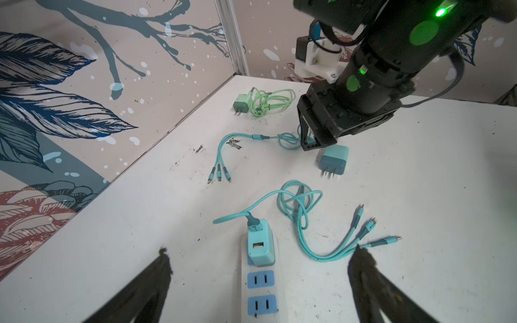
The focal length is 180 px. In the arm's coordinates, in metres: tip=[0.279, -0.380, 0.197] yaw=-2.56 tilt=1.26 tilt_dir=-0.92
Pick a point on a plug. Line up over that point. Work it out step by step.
Plug: at (332, 163)
Where the gripper would land: (286, 310)
Offset right in the image ~ 0.106 m
Offset up in the image ~ 0.189 m
Image right, in the arm's axes = (cos(yaw), sin(yaw)) = (cos(-2.56), sin(-2.56)) = (-0.836, -0.549)
Image up, in the arm's axes = (-sin(yaw), cos(yaw)) = (0.549, -0.836)
Move = offset right * image right + offset up * image up = 0.106 * (-0.836, -0.549) + 0.189 * (0.549, -0.836) = (0.015, -0.216) m
Target = tip + move = (0.279, -0.380) + (0.015, -0.216) = (0.294, -0.596) m
Length of the move = sqrt(0.015**2 + (-0.216)**2) = 0.217 m
Lined up already (within 0.02 m)? 0.217 >= 0.02, so no
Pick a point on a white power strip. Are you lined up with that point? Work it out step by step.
White power strip: at (262, 302)
Where the gripper would land: (286, 310)
Offset right in the image ~ -0.026 m
Offset up in the image ~ 0.008 m
Image right, in the arm's axes = (cos(yaw), sin(yaw)) = (cos(-2.56), sin(-2.56)) = (-0.836, -0.549)
Image up, in the arm's axes = (-sin(yaw), cos(yaw)) = (0.549, -0.836)
Move = offset right * image right + offset up * image up = -0.026 * (-0.836, -0.549) + 0.008 * (0.549, -0.836) = (0.026, 0.008) m
Target = tip + move = (0.279, -0.380) + (0.026, 0.008) = (0.305, -0.372) m
Length of the move = sqrt(0.026**2 + 0.008**2) = 0.027 m
Lined up (within 0.02 m)? 0.027 >= 0.02, so no
